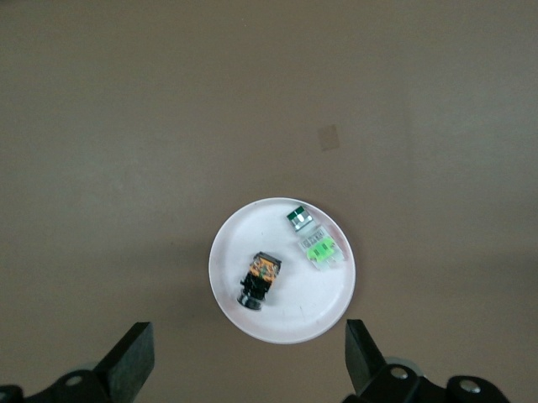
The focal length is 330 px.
Input: The small white plate near (307,298) within 14 centimeters of the fingers' ends?
Output: No.
